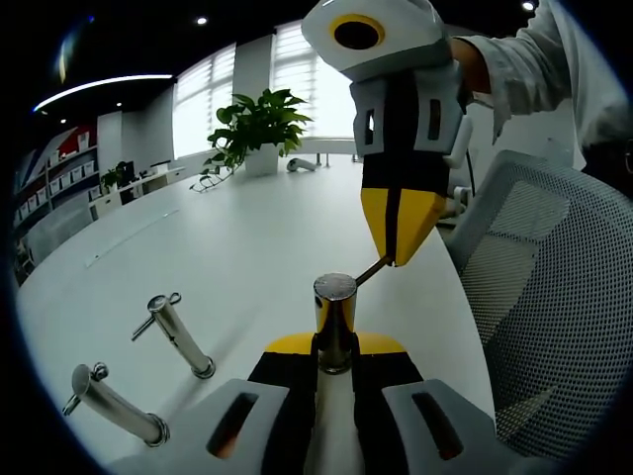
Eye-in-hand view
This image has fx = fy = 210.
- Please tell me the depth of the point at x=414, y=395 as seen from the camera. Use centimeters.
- 5.4 centimeters
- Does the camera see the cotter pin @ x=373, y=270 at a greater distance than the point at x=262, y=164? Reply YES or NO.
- NO
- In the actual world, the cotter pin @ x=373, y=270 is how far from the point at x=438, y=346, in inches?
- 3.2 inches
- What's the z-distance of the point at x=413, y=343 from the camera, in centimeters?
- 12.7 centimeters
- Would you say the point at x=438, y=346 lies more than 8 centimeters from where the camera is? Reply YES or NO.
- YES
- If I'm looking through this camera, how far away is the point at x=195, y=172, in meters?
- 2.902 meters
